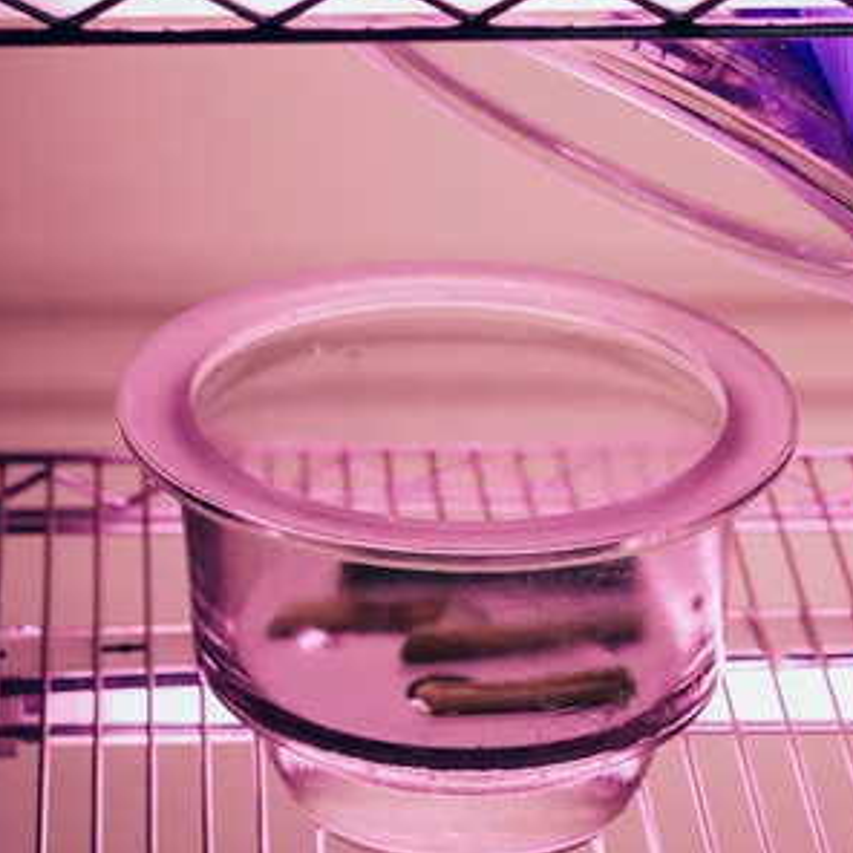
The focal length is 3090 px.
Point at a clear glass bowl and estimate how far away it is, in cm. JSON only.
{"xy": [456, 537], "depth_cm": 111.0}
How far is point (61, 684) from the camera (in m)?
1.293
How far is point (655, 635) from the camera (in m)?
1.170
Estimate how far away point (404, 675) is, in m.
1.158
